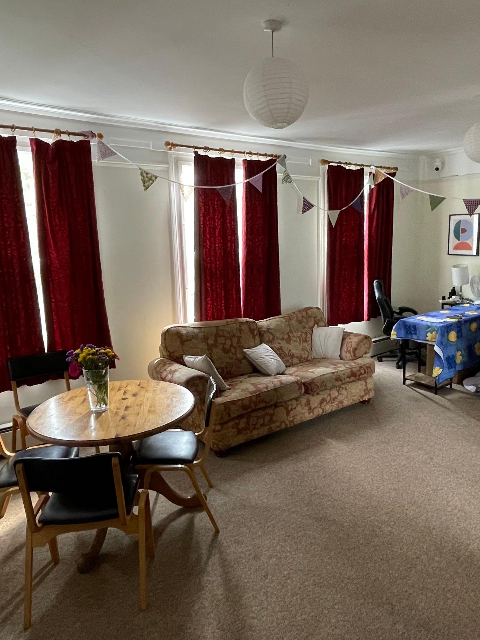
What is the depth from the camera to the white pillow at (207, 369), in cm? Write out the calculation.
Opposite edges: (183, 355), (228, 388)
Real span across the line of sight ≈ 43.2 cm
Span in pixels = √((228 - 183)² + (388 - 355)²) = 56 px
Focal length ≈ 450 px
Distance from the camera = focal length · real span / span in pixels = 450 · 43.2 / 56 = 347.1 cm
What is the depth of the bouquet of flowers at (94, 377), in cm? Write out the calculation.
Opposite edges: (92, 344), (93, 411)
Real span across the line of sight ≈ 35.7 cm
Span in pixels = √((93 - 92)² + (411 - 344)²) = 67 px
Distance from the camera = focal length · real span / span in pixels = 450 · 35.7 / 67 = 239.8 cm
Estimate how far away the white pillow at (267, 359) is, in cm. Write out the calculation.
Opposite edges: (253, 347), (280, 374)
Real span across the line of sight ≈ 33.3 cm
Span in pixels = √((280 - 253)² + (374 - 347)²) = 38 px
Distance from the camera = focal length · real span / span in pixels = 450 · 33.3 / 38 = 394.3 cm
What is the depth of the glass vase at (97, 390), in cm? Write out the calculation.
Opposite edges: (96, 369), (98, 412)
Real span across the line of sight ≈ 22.8 cm
Span in pixels = √((98 - 96)² + (412 - 369)²) = 43 px
Distance from the camera = focal length · real span / span in pixels = 450 · 22.8 / 43 = 238.6 cm
